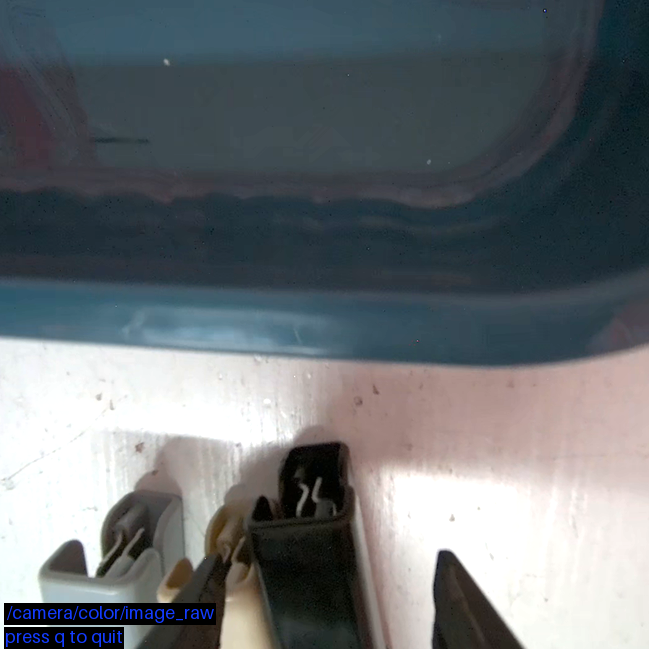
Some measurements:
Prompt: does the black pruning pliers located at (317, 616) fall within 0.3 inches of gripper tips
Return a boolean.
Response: False

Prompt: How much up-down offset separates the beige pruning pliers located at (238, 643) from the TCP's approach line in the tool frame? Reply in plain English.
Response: 1.1 inches down relative to the gripper axis.

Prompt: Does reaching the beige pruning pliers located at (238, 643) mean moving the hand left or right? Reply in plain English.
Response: Easy: left.

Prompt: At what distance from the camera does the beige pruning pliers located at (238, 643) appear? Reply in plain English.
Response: Depth: 4.3 inches.

